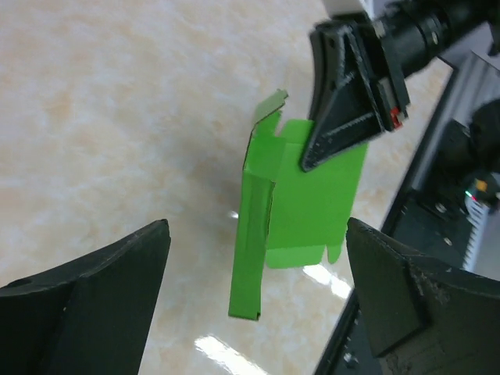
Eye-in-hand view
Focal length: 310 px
Which way is the green sheet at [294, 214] from the fingertips, left or right, and how far? Use cm.
=> right 3.8
From this vantage point, how far off is the green sheet? Use cm. Number only.
=> 30.7
